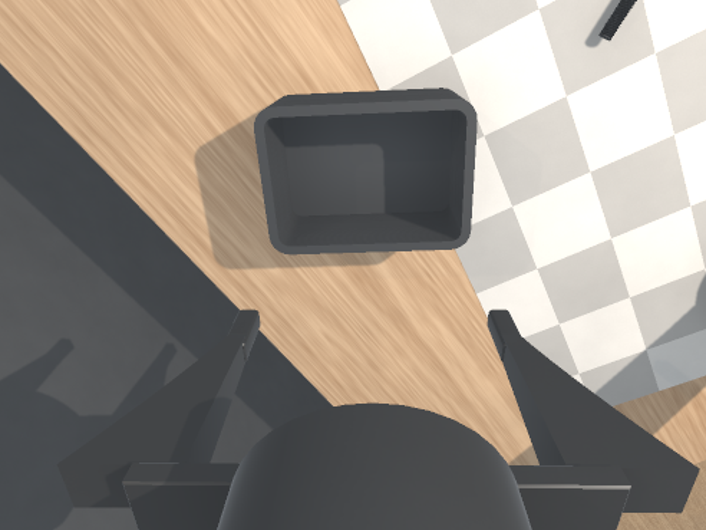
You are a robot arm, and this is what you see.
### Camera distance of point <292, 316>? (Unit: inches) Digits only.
14.2

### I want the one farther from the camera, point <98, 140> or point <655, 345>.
point <655, 345>

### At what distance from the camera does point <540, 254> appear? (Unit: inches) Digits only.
12.8

